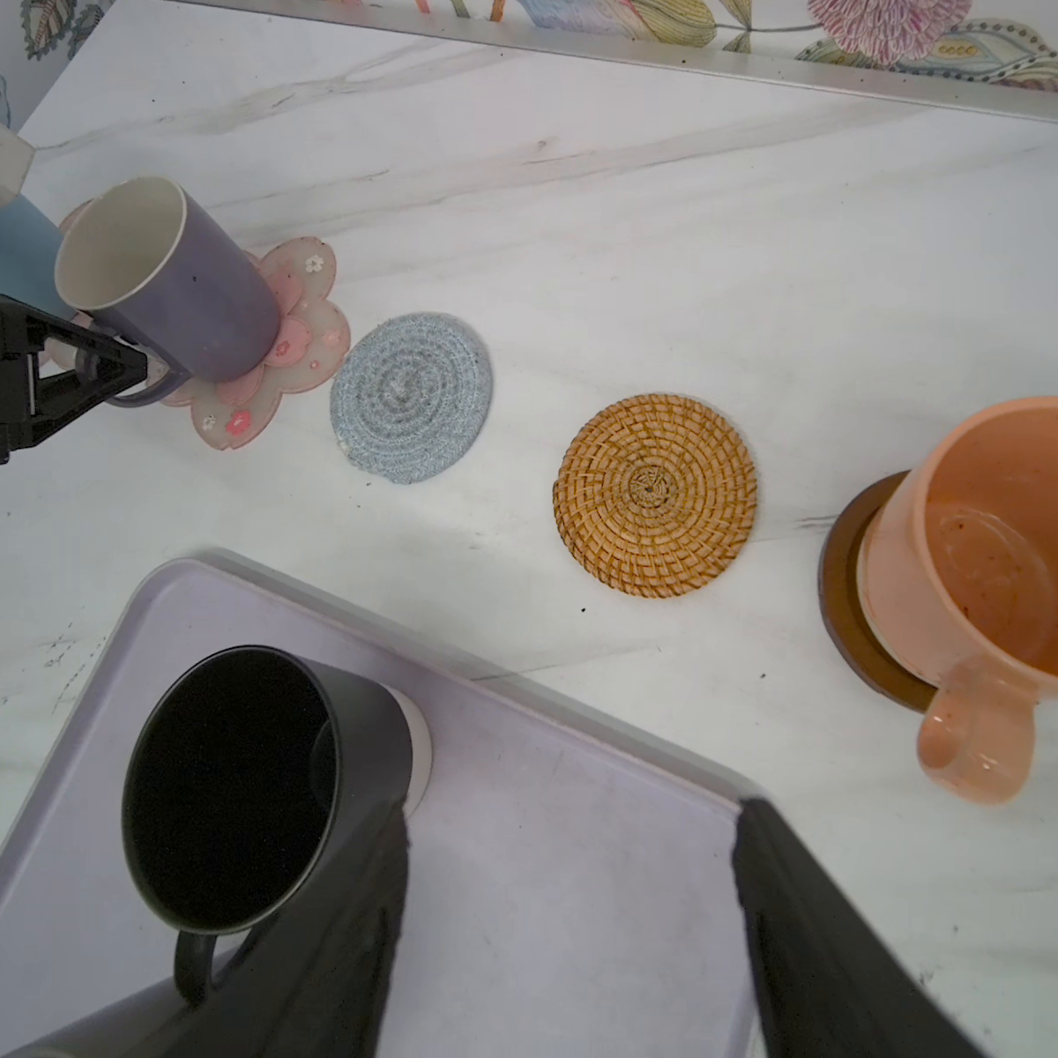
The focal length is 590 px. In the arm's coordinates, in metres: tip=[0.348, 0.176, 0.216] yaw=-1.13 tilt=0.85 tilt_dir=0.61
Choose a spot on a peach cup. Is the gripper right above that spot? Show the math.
Peach cup: at (1050, 557)
Where the gripper would land: (648, 786)
Gap right in the image ≈ 0.176 m
Gap up in the image ≈ 0.087 m
Image right, in the arm's axes = (cos(yaw), sin(yaw)) = (cos(-1.13), sin(-1.13)) = (0.427, -0.904)
Image up, in the arm's axes = (-sin(yaw), cos(yaw)) = (0.904, 0.427)
Move = gap right * image right + gap up * image up = 0.176 * (0.427, -0.904) + 0.087 * (0.904, 0.427) = (0.154, -0.122) m
Target = tip + move = (0.348, 0.176) + (0.154, -0.122) = (0.502, 0.054) m
Length of the move = sqrt(0.154^2 + (-0.122)^2) = 0.196 m
Lined up (within 0.02 m)? 0.196 >= 0.02, so no
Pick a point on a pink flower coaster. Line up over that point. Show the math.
Pink flower coaster: at (299, 356)
Where the gripper would land: (648, 786)
Gap right in the image ≈ -0.223 m
Gap up in the image ≈ 0.244 m
Image right, in the arm's axes = (cos(yaw), sin(yaw)) = (cos(-1.13), sin(-1.13)) = (0.427, -0.904)
Image up, in the arm's axes = (-sin(yaw), cos(yaw)) = (0.904, 0.427)
Move = gap right * image right + gap up * image up = -0.223 * (0.427, -0.904) + 0.244 * (0.904, 0.427) = (0.125, 0.306) m
Target = tip + move = (0.348, 0.176) + (0.125, 0.306) = (0.473, 0.482) m
Length of the move = sqrt(0.125^2 + 0.306^2) = 0.331 m
Lined up to begin with (within 0.02 m)? 0.331 >= 0.02, so no
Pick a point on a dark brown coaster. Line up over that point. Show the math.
Dark brown coaster: at (842, 584)
Where the gripper would land: (648, 786)
Gap right in the image ≈ 0.096 m
Gap up in the image ≈ 0.084 m
Image right, in the arm's axes = (cos(yaw), sin(yaw)) = (cos(-1.13), sin(-1.13)) = (0.427, -0.904)
Image up, in the arm's axes = (-sin(yaw), cos(yaw)) = (0.904, 0.427)
Move = gap right * image right + gap up * image up = 0.096 * (0.427, -0.904) + 0.084 * (0.904, 0.427) = (0.117, -0.051) m
Target = tip + move = (0.348, 0.176) + (0.117, -0.051) = (0.465, 0.125) m
Length of the move = sqrt(0.117^2 + (-0.051)^2) = 0.128 m
Lined up to begin with (within 0.02 m)? 0.128 >= 0.02, so no
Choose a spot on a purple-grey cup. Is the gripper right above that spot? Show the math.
Purple-grey cup: at (173, 285)
Where the gripper would land: (648, 786)
Gap right in the image ≈ -0.244 m
Gap up in the image ≈ 0.233 m
Image right, in the arm's axes = (cos(yaw), sin(yaw)) = (cos(-1.13), sin(-1.13)) = (0.427, -0.904)
Image up, in the arm's axes = (-sin(yaw), cos(yaw)) = (0.904, 0.427)
Move = gap right * image right + gap up * image up = -0.244 * (0.427, -0.904) + 0.233 * (0.904, 0.427) = (0.106, 0.320) m
Target = tip + move = (0.348, 0.176) + (0.106, 0.320) = (0.454, 0.496) m
Length of the move = sqrt(0.106^2 + 0.320^2) = 0.337 m
Lined up (within 0.02 m)? 0.337 >= 0.02, so no
